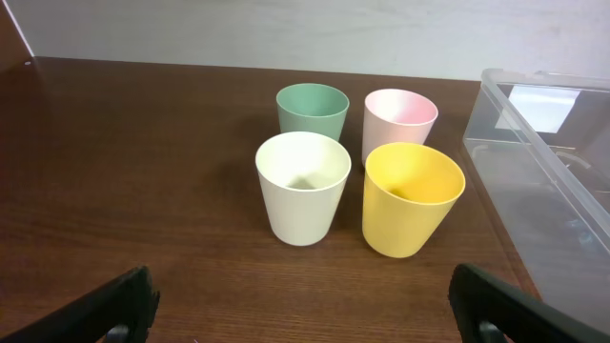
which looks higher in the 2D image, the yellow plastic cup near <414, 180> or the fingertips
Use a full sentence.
The yellow plastic cup near <414, 180> is higher in the 2D image.
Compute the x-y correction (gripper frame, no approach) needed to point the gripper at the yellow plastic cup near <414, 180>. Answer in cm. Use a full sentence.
To line the gripper up with the yellow plastic cup near <414, 180> in its own frame, it should move 10.2 centimeters to the right and 6.3 centimeters down.
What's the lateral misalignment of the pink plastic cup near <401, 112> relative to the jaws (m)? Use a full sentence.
The left/right displacement of the pink plastic cup near <401, 112> relative to the tool tip is 0.112 meters to the right.
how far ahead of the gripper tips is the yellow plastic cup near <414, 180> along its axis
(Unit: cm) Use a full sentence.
Ignoring sideways offset, the yellow plastic cup near <414, 180> is ahead of the fingertips along the approach axis by 18.8 centimeters.
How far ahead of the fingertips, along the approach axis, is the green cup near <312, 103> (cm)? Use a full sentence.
The axial distance from the jaws to the green cup near <312, 103> is 29.7 centimeters.
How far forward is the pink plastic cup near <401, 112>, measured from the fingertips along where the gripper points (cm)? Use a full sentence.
The pink plastic cup near <401, 112> lies ahead of the gripper tips, along the gripper axis, by 28.6 centimeters.
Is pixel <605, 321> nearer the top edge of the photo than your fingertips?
No.
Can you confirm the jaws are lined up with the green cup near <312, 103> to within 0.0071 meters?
no
